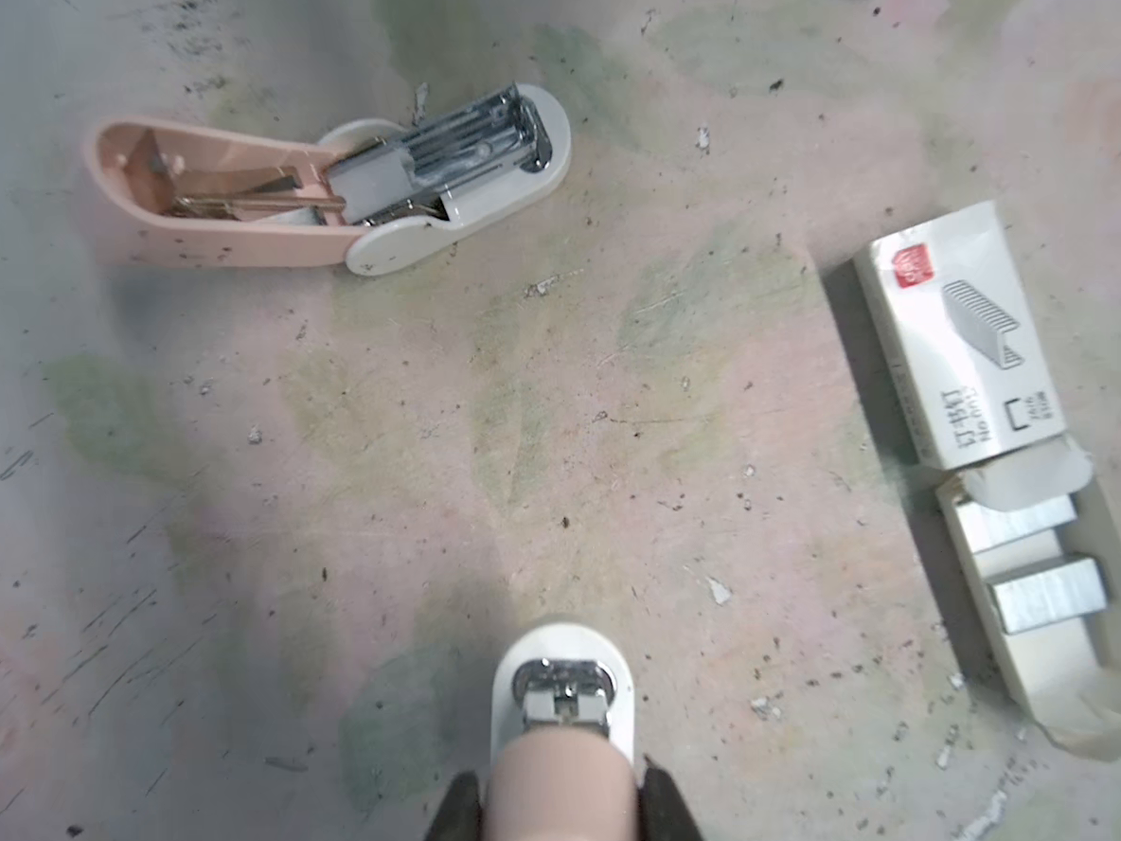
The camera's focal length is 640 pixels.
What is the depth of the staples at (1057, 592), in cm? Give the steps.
Real span ≈ 2.6 cm
Edge pixels: (998, 609), (1104, 580)
Span in pixels = sqrt((1104 - 998)^2 + (609 - 580)^2) = 110 px
Distance = focal length * real span / span in pixels = 640 * 2.6 / 110 = 15.1 cm
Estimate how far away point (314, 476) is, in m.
0.179
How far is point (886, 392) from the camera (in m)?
0.169
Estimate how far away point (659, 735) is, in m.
0.173
